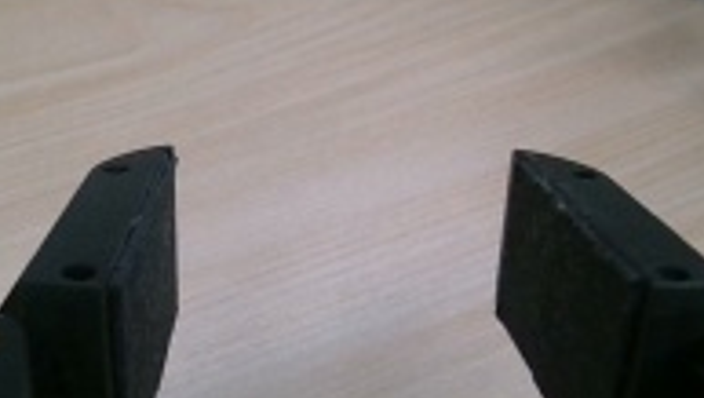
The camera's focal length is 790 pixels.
range to the spot at x=629, y=96: 20.9 centimetres
distant one of the spot at x=114, y=173, the spot at x=359, y=199: the spot at x=359, y=199
farther from viewpoint the spot at x=691, y=279 vs the spot at x=133, y=78: the spot at x=133, y=78
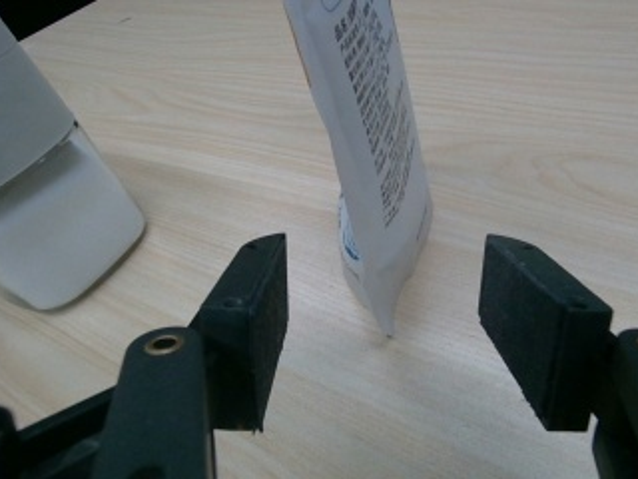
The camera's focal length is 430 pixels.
range to the spot at x=417, y=270: 18.7 centimetres
distant one of the spot at x=619, y=274, the spot at x=503, y=340: the spot at x=619, y=274
farther from viewpoint the spot at x=164, y=146 vs the spot at x=150, y=280: the spot at x=164, y=146
